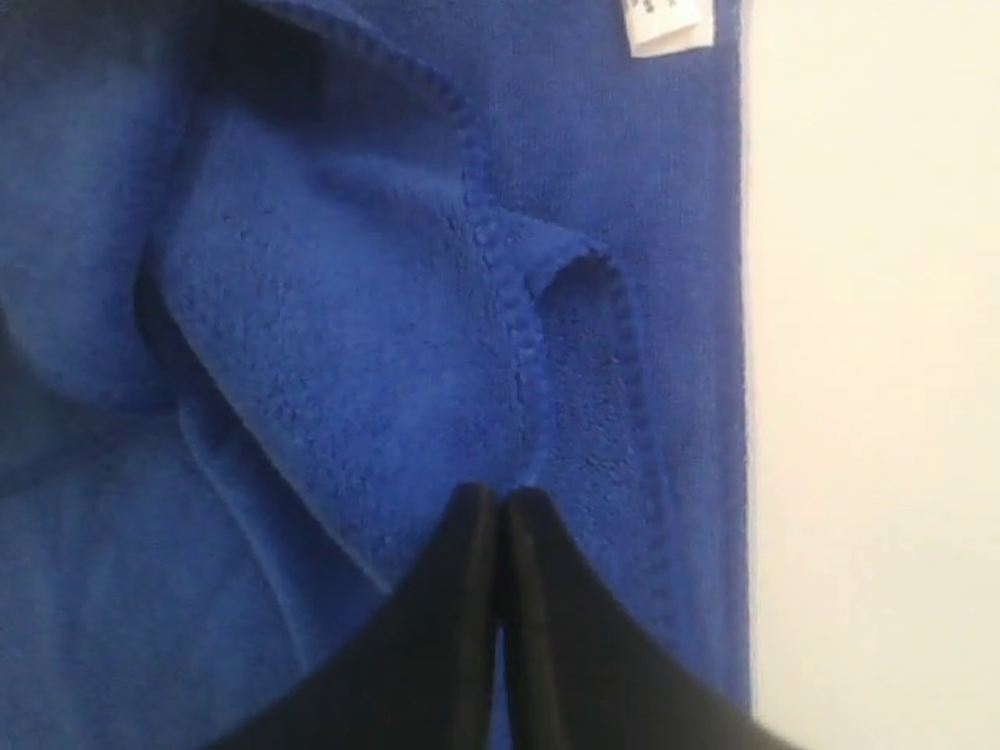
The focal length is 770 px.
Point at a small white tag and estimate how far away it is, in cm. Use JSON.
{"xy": [671, 24], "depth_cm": 16.3}
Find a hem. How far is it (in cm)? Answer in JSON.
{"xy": [507, 313], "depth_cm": 16.5}
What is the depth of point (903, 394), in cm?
15.2
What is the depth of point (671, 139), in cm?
16.5
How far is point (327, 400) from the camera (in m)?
0.167
